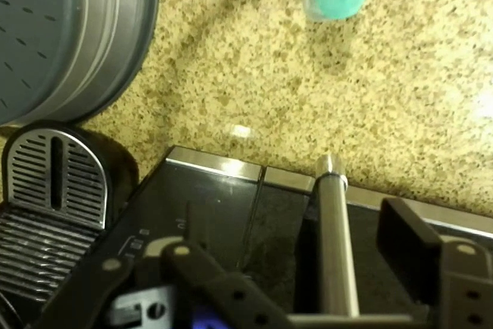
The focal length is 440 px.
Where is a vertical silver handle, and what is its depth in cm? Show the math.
Location: (335, 248)
Edge pixels: (319, 237), (349, 234)
Size in pixels = sqrt((349 - 319)^2 + (237 - 234)^2) = 30 px
Real size: about 1.5 cm
Distance = focal length * real size / size in pixels = 440 * 1.5 / 30 = 22.0 cm
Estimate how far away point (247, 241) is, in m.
0.26
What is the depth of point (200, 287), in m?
0.10
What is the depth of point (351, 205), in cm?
31.3
